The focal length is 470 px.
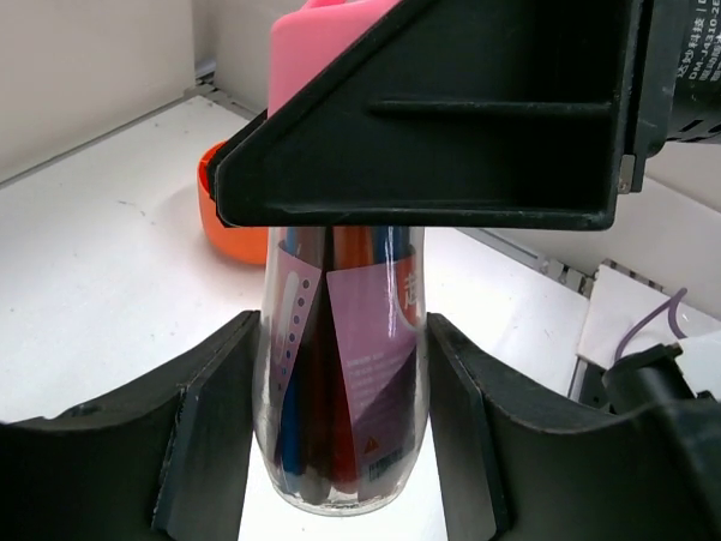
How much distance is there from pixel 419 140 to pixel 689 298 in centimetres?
73.8

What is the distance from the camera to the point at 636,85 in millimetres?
104

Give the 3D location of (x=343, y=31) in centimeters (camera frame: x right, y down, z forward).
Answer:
(-0.4, -5.2, 10.2)

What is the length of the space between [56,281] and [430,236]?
458 mm

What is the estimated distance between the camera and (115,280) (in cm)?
51.4

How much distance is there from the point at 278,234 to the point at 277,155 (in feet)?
0.09

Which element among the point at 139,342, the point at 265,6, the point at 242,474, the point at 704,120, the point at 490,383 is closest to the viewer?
the point at 490,383

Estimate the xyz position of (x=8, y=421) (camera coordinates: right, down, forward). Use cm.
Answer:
(-30.1, 12.9, 39.9)

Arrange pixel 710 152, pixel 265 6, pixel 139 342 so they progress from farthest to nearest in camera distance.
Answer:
pixel 265 6 > pixel 710 152 > pixel 139 342

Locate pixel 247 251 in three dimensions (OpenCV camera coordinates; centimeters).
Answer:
(-12.7, -2.2, 53.2)

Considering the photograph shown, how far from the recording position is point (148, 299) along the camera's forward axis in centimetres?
50.6

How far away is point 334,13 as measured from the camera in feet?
0.34

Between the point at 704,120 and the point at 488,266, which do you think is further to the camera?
the point at 488,266

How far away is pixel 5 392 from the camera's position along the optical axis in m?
0.41

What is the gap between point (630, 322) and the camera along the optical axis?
0.62m

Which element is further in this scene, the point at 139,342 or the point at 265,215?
the point at 139,342

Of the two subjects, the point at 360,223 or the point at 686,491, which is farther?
the point at 360,223

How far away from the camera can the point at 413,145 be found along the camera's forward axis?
3.77 inches

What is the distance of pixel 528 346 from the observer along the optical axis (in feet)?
1.86

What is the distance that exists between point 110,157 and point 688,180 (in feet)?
2.50

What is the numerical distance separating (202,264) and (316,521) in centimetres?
30.8

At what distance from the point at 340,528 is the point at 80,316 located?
32.9 cm

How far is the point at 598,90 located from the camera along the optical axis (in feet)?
0.32
